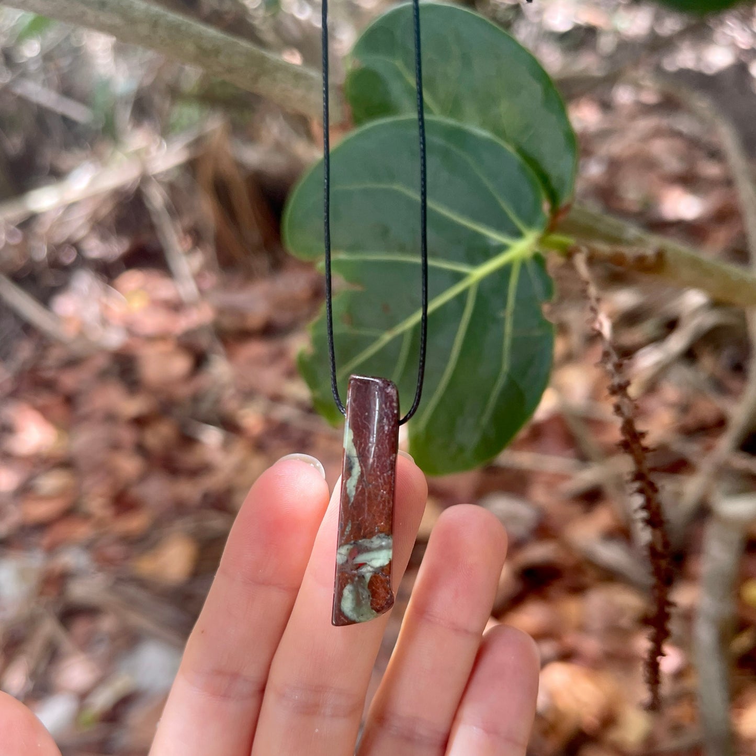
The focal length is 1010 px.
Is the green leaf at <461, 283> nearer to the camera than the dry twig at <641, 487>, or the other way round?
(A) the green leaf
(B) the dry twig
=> (B)
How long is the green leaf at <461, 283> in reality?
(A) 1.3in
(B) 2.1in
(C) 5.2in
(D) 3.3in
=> (C)
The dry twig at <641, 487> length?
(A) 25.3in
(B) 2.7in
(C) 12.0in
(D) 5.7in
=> (D)
